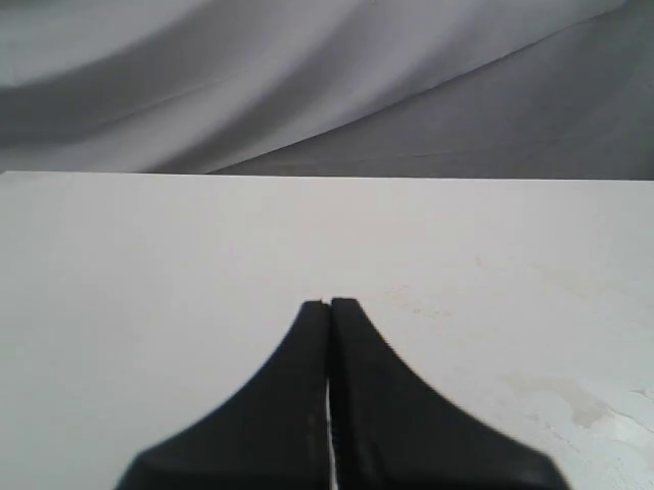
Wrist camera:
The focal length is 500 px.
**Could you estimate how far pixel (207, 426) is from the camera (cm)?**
6.5 cm

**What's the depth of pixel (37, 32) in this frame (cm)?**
105.3 cm

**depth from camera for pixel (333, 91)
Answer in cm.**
112.2 cm

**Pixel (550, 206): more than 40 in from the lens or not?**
no

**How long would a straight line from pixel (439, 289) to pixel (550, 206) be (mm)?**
232 mm

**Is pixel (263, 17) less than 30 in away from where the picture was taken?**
no

